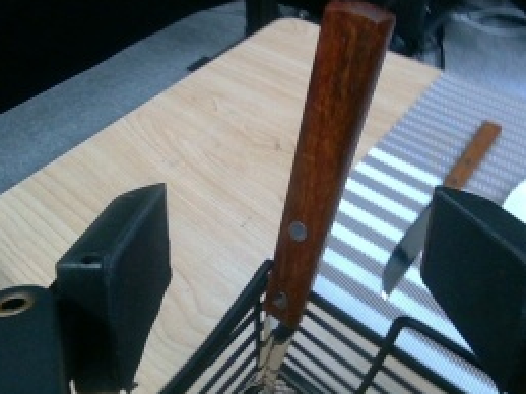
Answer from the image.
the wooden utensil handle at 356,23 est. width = 15 millimeters
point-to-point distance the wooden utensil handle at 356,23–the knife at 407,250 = 245 millimeters
